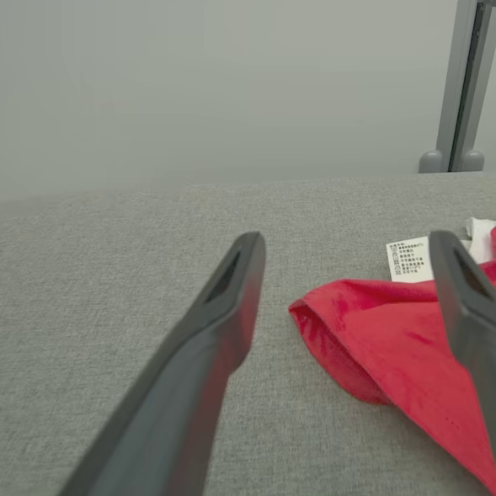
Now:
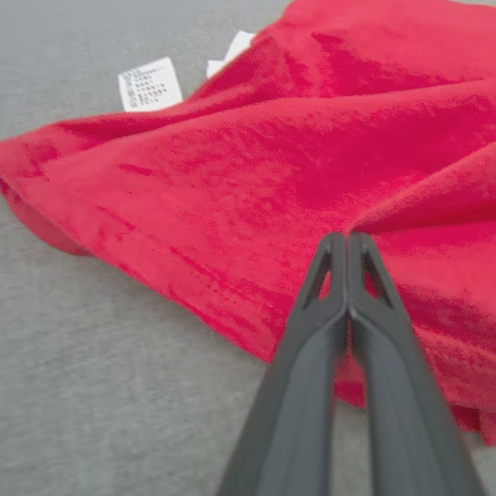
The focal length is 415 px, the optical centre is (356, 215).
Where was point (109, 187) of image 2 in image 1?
[395, 347]
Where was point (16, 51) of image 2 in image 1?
[287, 204]
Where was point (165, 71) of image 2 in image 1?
[423, 247]
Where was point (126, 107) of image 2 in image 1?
[392, 273]
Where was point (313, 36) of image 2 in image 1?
out of view
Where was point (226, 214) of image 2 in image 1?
hidden
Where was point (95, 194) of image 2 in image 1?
[386, 352]
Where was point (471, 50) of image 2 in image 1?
out of view
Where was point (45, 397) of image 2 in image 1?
out of view
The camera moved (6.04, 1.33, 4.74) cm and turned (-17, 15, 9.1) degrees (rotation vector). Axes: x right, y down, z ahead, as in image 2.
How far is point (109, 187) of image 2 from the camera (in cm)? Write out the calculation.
Match in image 1: (395, 347)
Lens distortion: small
With the camera's turn undone = (395, 347) rotated by (17, -15, -9.1) degrees = (296, 221)
Parallax in x = 296 - 109 = 187 px
Pixels from centre = 296 - 356 = -60 px
Depth = (focal length * move right - pixels from centre * move ahead) / parallax = (415 * 6.04 - (-60) * 4.74) / 187 = (2506.6 - (-284.4)) / 187 = 2791 / 187 = 14.9 cm
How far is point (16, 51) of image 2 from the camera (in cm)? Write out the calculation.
Match in image 1: (287, 204)
Lens distortion: too large to triangulate
Estimated depth ~ 24.2 cm
